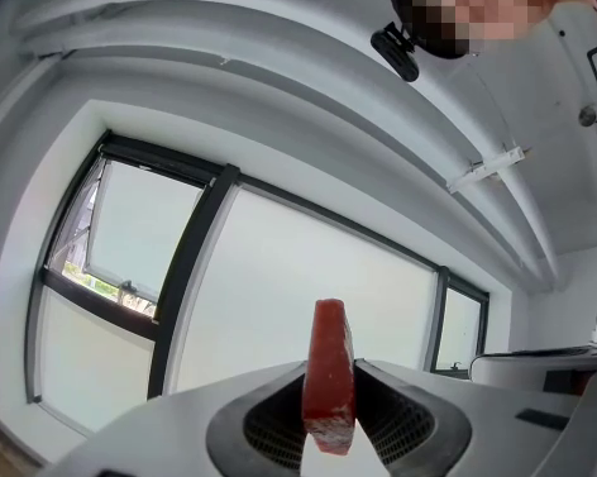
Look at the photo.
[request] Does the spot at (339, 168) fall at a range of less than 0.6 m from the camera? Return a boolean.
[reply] False
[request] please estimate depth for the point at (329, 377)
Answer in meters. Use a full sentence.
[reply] The point at (329, 377) has a depth from the camera of 0.058 m.
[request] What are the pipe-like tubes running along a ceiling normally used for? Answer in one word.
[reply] Carrying
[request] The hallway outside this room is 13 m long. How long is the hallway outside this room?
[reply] It is 13 m long.
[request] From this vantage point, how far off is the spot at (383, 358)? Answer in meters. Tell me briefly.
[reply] The depth of the spot at (383, 358) is 0.985 m.
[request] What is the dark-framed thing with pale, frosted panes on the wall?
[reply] It is a window.
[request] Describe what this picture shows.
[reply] A gripper holds up a red object in a white room with dark-framed frosted windows and large white pipes overhead.
